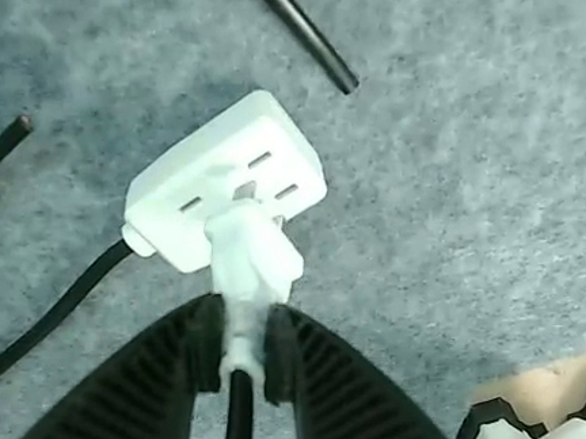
deeper object, the point at (x=25, y=385) vs the point at (x=191, y=161) ... the point at (x=25, y=385)
deeper object, the point at (x=149, y=251) vs the point at (x=362, y=388) ... the point at (x=149, y=251)
deeper object, the point at (x=27, y=268) vs the point at (x=562, y=7) ... the point at (x=27, y=268)
distance from camera to the white multi-slot outlet block at pixel (x=231, y=167) ... 14.9 cm
